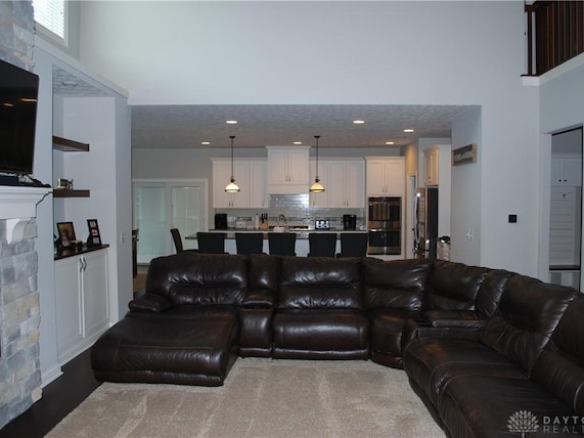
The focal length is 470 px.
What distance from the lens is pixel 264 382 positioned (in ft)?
12.7

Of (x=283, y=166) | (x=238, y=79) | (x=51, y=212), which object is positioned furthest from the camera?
(x=283, y=166)

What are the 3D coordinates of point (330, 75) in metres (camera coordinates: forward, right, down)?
(5.80, 0.48, -1.79)

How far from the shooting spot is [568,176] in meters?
8.45

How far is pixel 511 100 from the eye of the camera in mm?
5825

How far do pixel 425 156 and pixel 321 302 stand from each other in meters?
4.74

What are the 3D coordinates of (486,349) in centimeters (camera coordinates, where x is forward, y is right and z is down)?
(331, 138, 93)

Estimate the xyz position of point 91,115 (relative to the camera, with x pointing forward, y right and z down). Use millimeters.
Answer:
(5396, -2312, -1198)

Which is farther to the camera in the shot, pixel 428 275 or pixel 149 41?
pixel 149 41

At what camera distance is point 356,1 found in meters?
5.73

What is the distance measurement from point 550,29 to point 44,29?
19.4 ft

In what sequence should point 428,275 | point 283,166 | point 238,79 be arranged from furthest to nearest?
point 283,166
point 238,79
point 428,275

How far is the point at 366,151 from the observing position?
417 inches

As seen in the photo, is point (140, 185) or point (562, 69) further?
point (140, 185)

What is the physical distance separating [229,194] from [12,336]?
726cm

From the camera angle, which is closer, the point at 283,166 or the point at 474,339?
the point at 474,339

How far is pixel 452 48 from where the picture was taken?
227 inches

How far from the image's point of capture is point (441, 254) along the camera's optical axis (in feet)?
25.1

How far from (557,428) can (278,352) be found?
2599mm

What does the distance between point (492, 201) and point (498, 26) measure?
217 centimetres

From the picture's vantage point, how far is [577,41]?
201 inches

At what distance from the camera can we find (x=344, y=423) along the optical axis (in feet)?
10.3

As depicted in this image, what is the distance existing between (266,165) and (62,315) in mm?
6439
